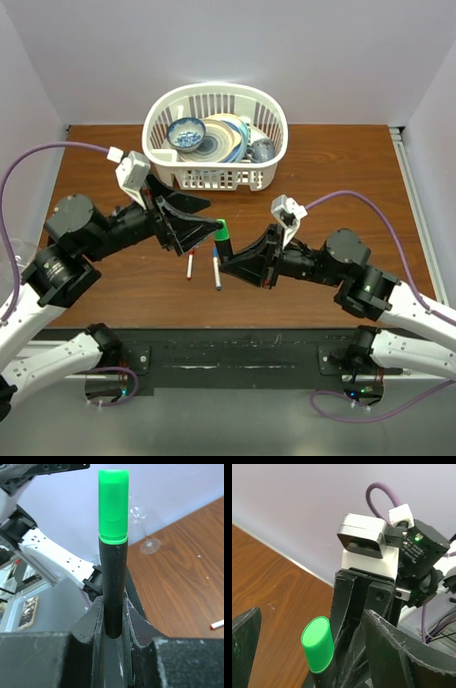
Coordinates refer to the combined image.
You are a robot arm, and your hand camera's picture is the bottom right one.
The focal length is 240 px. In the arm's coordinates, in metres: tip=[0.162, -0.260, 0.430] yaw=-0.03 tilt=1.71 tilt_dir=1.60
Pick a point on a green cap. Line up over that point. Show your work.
Green cap: pixel (318, 645)
Where the gripper would land: (301, 628)
Error right in the image ≈ 0.011 m
Error up in the image ≈ -0.010 m
Image right, in the arm's axes = (cos(yaw), sin(yaw)) = (cos(-0.03), sin(-0.03)) = (1.000, -0.030)
Image up, in the arm's axes = (-sin(yaw), cos(yaw)) = (0.030, 1.000)
Move = error right · image right + error up · image up = 0.011 · (1.000, -0.030) + (-0.010) · (0.030, 1.000) = (0.011, -0.010) m
Goal = tip + move = (0.162, -0.260) + (0.011, -0.010) = (0.173, -0.270) m
Distance to move = √(0.011² + (-0.010)²) = 0.015 m
Lined up before the move (within 0.02 m)? 0.015 < 0.02, so yes
